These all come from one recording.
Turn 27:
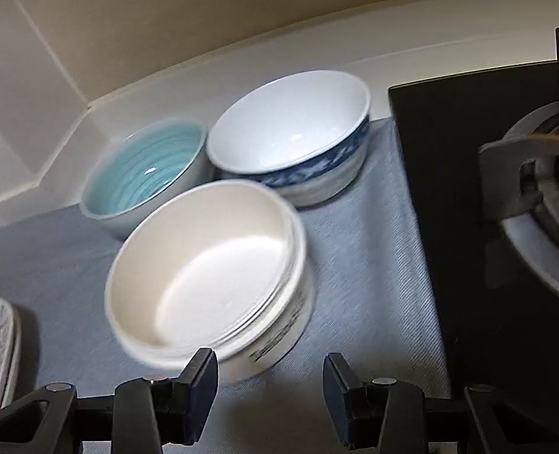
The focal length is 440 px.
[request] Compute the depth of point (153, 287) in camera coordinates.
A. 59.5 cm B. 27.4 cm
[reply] B. 27.4 cm
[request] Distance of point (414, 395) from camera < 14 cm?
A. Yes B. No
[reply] A. Yes
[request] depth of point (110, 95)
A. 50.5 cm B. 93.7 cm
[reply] A. 50.5 cm
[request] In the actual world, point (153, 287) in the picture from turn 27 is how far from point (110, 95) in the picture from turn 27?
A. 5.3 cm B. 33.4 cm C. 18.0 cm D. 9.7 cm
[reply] B. 33.4 cm
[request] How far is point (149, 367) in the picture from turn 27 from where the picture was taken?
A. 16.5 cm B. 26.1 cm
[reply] B. 26.1 cm
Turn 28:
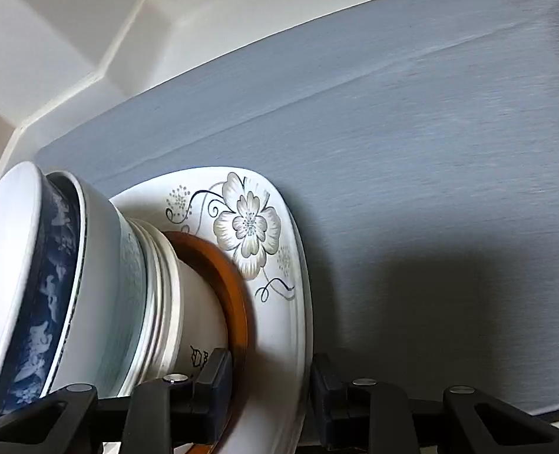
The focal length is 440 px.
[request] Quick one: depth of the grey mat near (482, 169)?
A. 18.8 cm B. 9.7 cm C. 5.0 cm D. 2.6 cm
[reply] A. 18.8 cm
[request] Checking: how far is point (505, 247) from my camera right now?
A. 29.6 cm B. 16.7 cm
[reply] B. 16.7 cm
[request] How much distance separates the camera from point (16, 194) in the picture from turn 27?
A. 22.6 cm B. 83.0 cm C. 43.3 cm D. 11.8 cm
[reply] C. 43.3 cm
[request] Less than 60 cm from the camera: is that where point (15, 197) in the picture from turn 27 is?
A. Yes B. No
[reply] A. Yes
